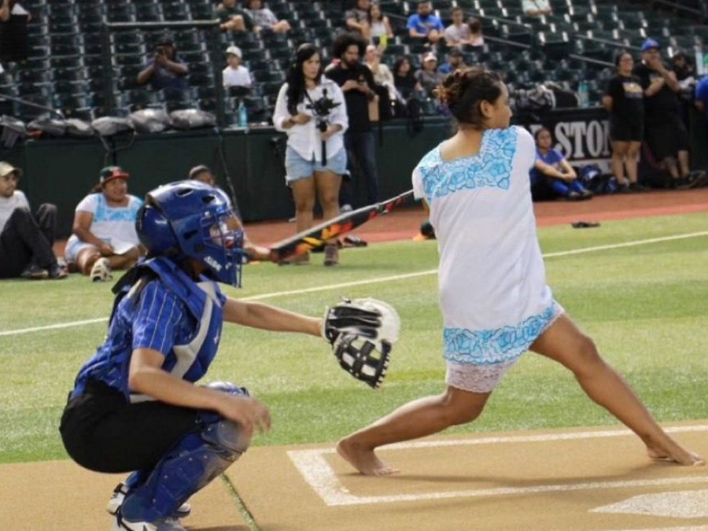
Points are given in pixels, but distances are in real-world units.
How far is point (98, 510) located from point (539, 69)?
21672 millimetres

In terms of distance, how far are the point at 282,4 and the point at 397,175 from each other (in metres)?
5.71

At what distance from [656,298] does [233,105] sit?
1129 centimetres

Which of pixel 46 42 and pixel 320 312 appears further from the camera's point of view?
pixel 46 42

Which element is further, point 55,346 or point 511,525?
point 55,346

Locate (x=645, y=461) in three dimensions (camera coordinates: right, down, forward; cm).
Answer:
(118, 79, 624)

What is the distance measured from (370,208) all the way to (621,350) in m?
3.38

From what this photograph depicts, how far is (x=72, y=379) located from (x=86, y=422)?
13.2 ft

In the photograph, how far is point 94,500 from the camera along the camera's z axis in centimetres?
599

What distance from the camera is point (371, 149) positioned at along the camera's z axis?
58.5 feet

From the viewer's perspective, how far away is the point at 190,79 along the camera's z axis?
853 inches

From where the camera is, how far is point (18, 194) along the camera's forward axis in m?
15.7

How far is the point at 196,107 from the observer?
21297mm

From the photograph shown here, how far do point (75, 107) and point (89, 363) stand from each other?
16.5m

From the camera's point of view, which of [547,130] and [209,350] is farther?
[547,130]

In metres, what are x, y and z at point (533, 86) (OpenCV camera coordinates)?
(2.87, -2.85, 24.70)

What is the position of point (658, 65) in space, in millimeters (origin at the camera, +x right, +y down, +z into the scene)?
(4659, -3055, 23575)

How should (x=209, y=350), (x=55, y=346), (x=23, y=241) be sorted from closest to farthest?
(x=209, y=350)
(x=55, y=346)
(x=23, y=241)

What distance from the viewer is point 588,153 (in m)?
23.9

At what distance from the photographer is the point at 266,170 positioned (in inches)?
825

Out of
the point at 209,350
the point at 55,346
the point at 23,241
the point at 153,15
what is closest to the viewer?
the point at 209,350

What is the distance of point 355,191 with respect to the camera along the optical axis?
21241 mm

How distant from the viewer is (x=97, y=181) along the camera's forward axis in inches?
779
